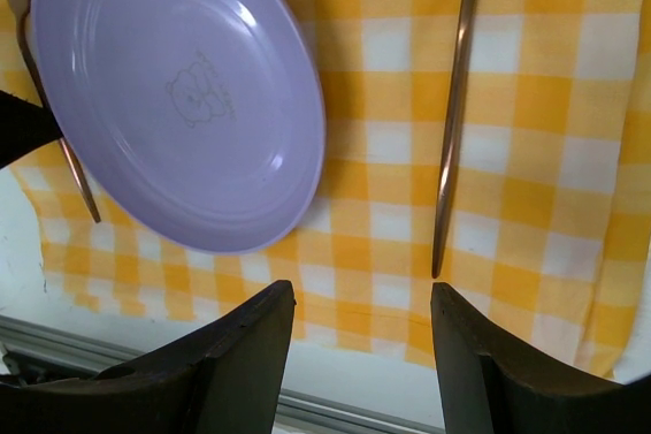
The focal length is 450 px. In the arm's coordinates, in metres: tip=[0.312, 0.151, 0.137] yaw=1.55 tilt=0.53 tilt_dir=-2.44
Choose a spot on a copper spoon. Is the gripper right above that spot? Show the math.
Copper spoon: pixel (461, 61)
Where the gripper would land: (447, 176)
Offset right in the picture ≈ 0.004 m
Offset up in the picture ≈ 0.060 m
Picture right, in the arm's axes = (cos(yaw), sin(yaw)) = (cos(1.55), sin(1.55)) = (0.021, 1.000)
Picture up, in the arm's axes = (-sin(yaw), cos(yaw)) = (-1.000, 0.021)
Move = offset right * picture right + offset up * picture up = 0.004 * (0.021, 1.000) + 0.060 * (-1.000, 0.021) = (-0.060, 0.005) m
Target = tip + move = (0.312, 0.151) + (-0.060, 0.005) = (0.252, 0.156) m
Length of the move = sqrt((-0.060)^2 + 0.005^2) = 0.060 m
Lined up (within 0.02 m)? 0.060 >= 0.02, so no
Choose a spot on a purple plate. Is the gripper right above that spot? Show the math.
Purple plate: pixel (180, 76)
Where the gripper would land: (447, 176)
Offset right in the picture ≈ -0.170 m
Offset up in the picture ≈ 0.045 m
Picture right, in the arm's axes = (cos(yaw), sin(yaw)) = (cos(1.55), sin(1.55)) = (0.021, 1.000)
Picture up, in the arm's axes = (-sin(yaw), cos(yaw)) = (-1.000, 0.021)
Move = offset right * picture right + offset up * picture up = -0.170 * (0.021, 1.000) + 0.045 * (-1.000, 0.021) = (-0.049, -0.169) m
Target = tip + move = (0.312, 0.151) + (-0.049, -0.169) = (0.263, -0.018) m
Length of the move = sqrt((-0.049)^2 + (-0.169)^2) = 0.176 m
Lined up (within 0.02 m)? 0.176 >= 0.02, so no
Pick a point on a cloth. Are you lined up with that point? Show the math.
Cloth: pixel (579, 40)
Where the gripper would land: (447, 176)
Offset right in the picture ≈ 0.054 m
Offset up in the picture ≈ 0.070 m
Picture right, in the arm's axes = (cos(yaw), sin(yaw)) = (cos(1.55), sin(1.55)) = (0.021, 1.000)
Picture up, in the arm's axes = (-sin(yaw), cos(yaw)) = (-1.000, 0.021)
Move = offset right * picture right + offset up * picture up = 0.054 * (0.021, 1.000) + 0.070 * (-1.000, 0.021) = (-0.069, 0.055) m
Target = tip + move = (0.312, 0.151) + (-0.069, 0.055) = (0.243, 0.206) m
Length of the move = sqrt((-0.069)^2 + 0.055^2) = 0.088 m
Lined up (within 0.02 m)? 0.088 >= 0.02, so no
